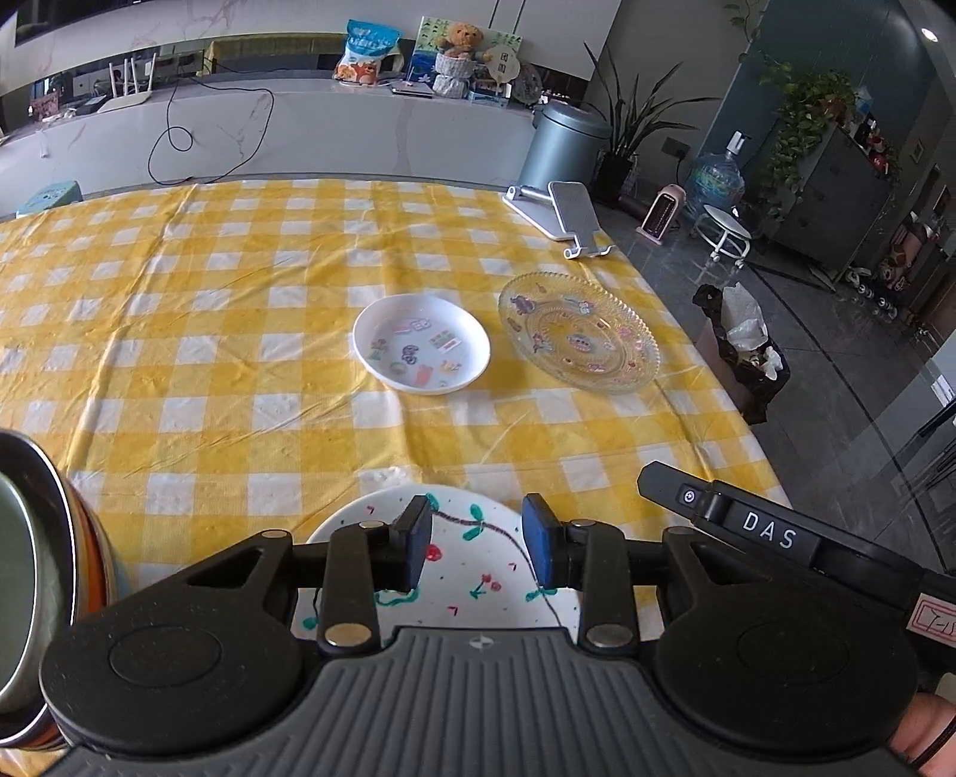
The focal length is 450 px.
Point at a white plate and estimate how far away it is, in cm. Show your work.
Position in the image: (419, 343)
Opposite edges: (354, 344), (489, 344)
Apparent size = 489 - 354 = 135 px
True size ≈ 9.4 cm
Depth = focal length · true size / apparent size = 450 · 9.4 / 135 = 31.3 cm
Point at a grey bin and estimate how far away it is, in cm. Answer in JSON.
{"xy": [569, 138], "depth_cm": 121.6}
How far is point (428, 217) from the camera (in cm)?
43.9
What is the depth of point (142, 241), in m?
0.314
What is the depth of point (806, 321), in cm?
166.9
